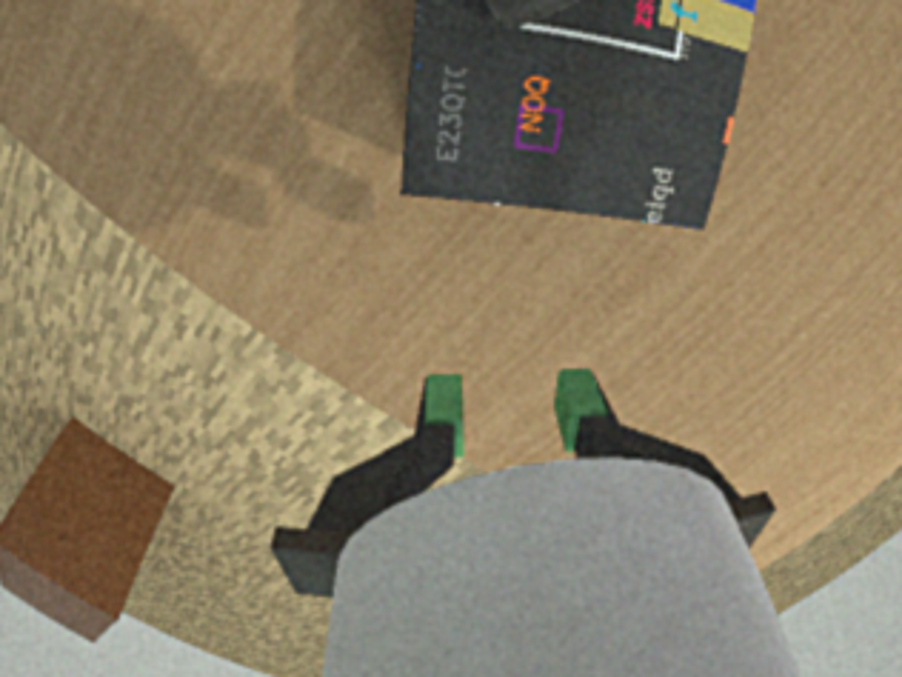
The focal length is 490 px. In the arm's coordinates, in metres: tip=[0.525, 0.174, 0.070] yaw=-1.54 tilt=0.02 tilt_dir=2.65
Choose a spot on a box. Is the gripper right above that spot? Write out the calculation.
Box: at (600, 64)
Where the gripper would land: (491, 279)
Gap right in the image ≈ 0.025 m
Gap up in the image ≈ 0.084 m
Image right, in the arm's axes = (cos(yaw), sin(yaw)) = (cos(-1.54), sin(-1.54)) = (0.031, -1.000)
Image up, in the arm's axes = (-sin(yaw), cos(yaw)) = (1.000, 0.031)
Move = gap right · image right + gap up · image up = 0.025 · (0.031, -1.000) + 0.084 · (1.000, 0.031) = (0.085, -0.022) m
New position = tip + move = (0.525, 0.174) + (0.085, -0.022) = (0.610, 0.152) m
Distance to move = √(0.085² + (-0.022)²) = 0.088 m
Lined up (within 0.02 m)? 0.088 ≥ 0.02, so no
